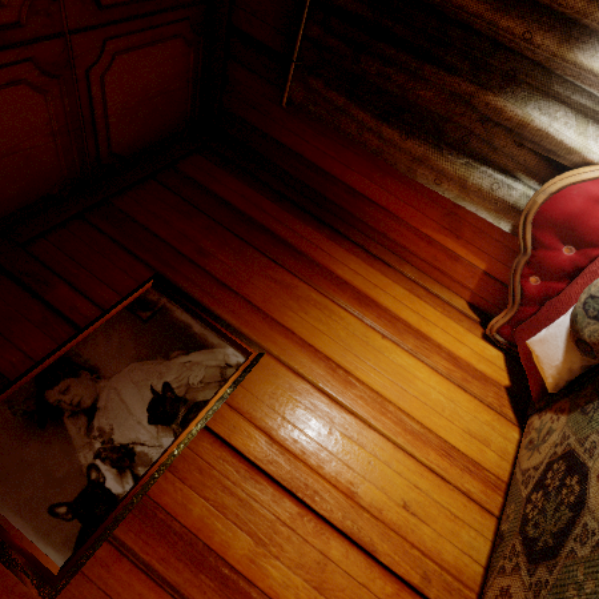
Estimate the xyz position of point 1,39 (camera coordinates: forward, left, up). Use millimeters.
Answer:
(1466, 1019, 897)

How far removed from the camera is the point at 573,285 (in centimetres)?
176

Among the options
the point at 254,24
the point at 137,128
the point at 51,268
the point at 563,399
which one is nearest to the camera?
the point at 563,399

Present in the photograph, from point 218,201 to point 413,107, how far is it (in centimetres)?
115

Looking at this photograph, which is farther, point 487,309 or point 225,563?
point 487,309

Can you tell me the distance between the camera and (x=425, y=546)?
5.33 feet

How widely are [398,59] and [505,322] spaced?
1.36 m

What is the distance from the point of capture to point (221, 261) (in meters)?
2.16

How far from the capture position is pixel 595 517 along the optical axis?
1189 mm

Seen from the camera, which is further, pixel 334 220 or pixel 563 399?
pixel 334 220

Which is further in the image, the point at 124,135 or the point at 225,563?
the point at 124,135

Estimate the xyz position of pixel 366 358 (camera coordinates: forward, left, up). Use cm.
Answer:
(204, -33, -28)

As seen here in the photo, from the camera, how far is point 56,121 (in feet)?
6.03

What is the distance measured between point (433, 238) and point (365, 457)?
1204mm

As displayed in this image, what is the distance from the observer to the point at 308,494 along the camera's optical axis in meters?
1.63

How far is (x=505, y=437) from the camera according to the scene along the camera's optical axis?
6.48 feet

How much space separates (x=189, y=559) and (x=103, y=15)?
2061 mm

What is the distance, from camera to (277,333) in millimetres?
2002

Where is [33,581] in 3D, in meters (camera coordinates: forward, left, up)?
(1.31, 0.77, -0.82)

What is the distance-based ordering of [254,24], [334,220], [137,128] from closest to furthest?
[254,24] < [137,128] < [334,220]

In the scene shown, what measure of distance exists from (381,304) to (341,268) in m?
0.30

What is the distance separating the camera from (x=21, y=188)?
190 centimetres

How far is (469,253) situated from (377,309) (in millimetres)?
577
